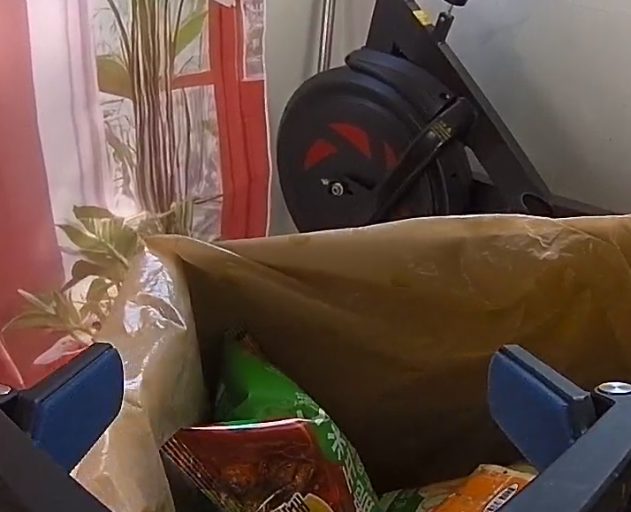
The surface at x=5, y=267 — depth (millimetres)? Roughly 766 mm.
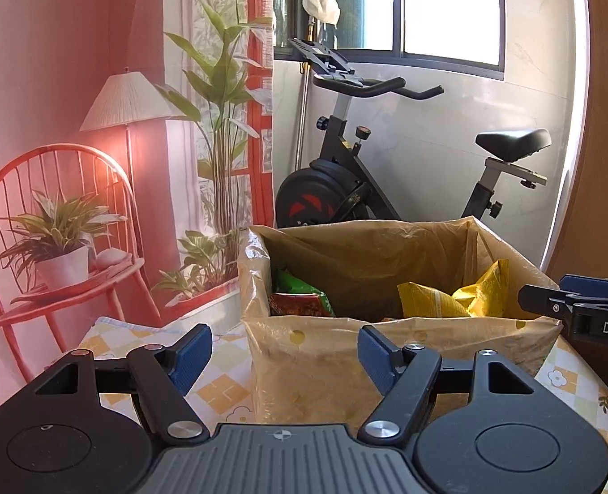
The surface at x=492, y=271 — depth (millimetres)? Roughly 296 mm.
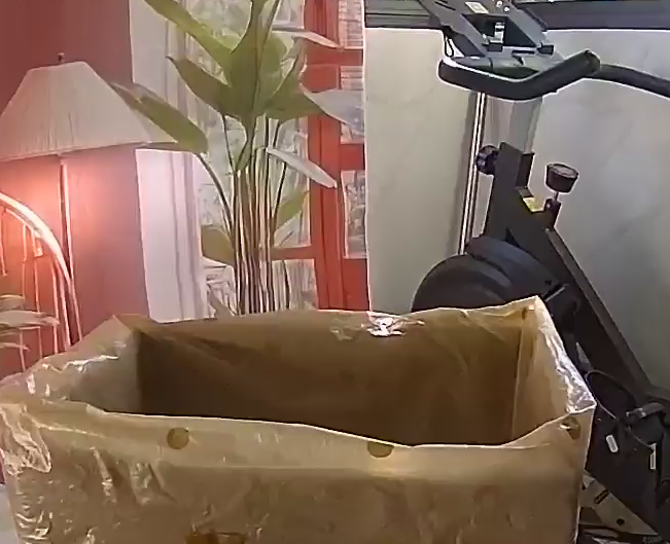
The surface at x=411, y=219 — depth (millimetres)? Roughly 1684 mm.
